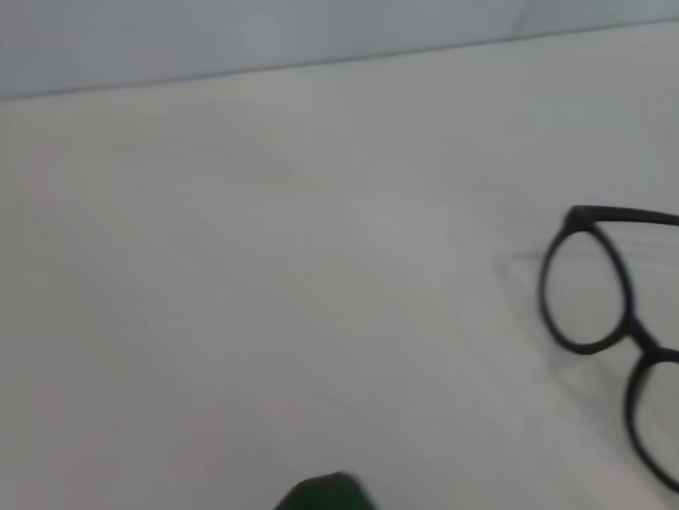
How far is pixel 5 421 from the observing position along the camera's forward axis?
0.294 metres

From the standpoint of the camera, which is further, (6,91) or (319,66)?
(319,66)

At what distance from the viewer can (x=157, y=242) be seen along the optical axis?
0.375 m

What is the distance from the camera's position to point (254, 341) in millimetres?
352

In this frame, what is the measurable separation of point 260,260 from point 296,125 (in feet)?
0.362

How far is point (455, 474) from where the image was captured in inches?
13.25

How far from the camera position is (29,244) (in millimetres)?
352

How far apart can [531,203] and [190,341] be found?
9.09 inches

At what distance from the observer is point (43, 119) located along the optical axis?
40.8 cm

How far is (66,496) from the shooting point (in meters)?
0.282

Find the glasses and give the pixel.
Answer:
(638, 341)

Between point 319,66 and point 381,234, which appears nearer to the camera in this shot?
point 381,234

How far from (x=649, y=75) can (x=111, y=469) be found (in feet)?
1.706

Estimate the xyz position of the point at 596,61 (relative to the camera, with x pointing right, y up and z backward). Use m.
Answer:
(0.188, 0.142, -0.645)

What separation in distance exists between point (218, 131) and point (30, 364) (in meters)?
0.173

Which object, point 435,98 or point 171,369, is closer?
point 171,369

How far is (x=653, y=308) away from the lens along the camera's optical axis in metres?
0.456

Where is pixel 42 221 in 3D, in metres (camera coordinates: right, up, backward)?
(-0.122, 0.014, -0.362)
